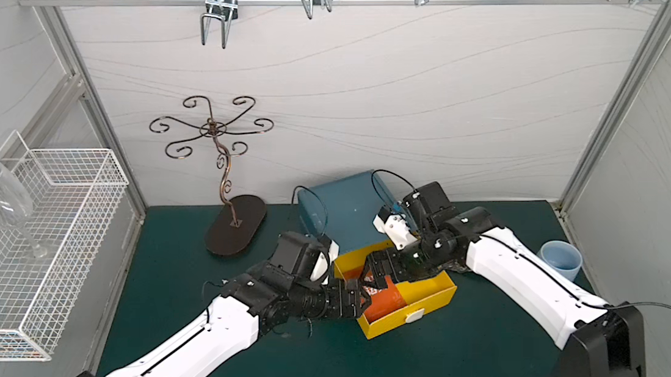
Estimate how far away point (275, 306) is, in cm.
58.9
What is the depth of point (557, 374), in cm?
53.0
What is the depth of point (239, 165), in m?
1.176
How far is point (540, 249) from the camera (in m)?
1.045
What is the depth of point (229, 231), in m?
1.167
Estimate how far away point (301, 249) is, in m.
0.629
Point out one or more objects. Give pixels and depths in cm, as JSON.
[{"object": "brown metal jewelry stand", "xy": [238, 219], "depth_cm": 117.0}]
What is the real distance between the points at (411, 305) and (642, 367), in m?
0.354
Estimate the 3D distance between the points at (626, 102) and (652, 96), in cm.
5.6
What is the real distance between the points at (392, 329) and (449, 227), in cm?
27.4
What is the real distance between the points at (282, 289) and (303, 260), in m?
0.051
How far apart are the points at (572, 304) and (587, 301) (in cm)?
1.6
